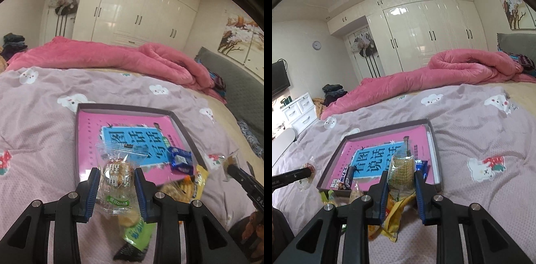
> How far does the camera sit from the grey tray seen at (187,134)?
35.3 cm
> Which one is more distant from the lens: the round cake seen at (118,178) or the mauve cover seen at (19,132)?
The mauve cover
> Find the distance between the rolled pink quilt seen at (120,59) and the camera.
64.9 cm
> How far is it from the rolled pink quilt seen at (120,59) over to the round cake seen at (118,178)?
72.2 cm
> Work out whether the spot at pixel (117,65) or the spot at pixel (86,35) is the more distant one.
The spot at pixel (86,35)
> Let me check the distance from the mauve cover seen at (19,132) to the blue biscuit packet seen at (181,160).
37.7 cm
